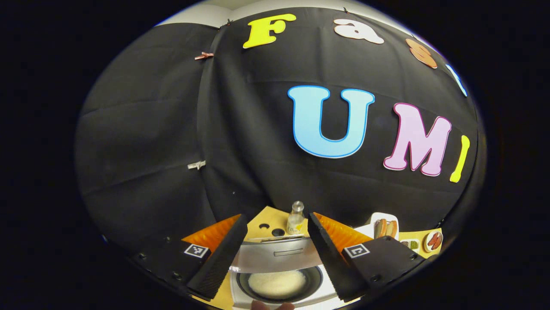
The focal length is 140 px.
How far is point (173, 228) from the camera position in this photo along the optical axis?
56.0cm

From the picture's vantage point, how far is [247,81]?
53.4 centimetres

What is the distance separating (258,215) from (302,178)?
305 mm

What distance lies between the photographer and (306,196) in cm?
59.3

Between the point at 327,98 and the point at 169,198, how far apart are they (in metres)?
0.93

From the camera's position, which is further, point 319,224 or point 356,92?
point 356,92

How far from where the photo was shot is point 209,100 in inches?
24.82

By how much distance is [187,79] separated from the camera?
1.702 ft

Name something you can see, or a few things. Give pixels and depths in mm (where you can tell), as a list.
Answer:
- dark inner pot (277,282)
- small bottle (295,219): 450 mm

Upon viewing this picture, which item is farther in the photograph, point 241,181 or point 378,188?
point 241,181

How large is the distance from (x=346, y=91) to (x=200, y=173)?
2.874ft

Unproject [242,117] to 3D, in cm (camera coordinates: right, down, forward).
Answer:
(-15.0, -19.9, 58.6)

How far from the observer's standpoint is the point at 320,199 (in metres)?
0.57

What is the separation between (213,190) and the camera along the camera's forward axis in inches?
31.00

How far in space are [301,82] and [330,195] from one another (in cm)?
54.7

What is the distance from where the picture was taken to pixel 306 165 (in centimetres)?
55.2

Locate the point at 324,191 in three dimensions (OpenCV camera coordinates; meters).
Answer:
(0.210, 0.171, 0.553)
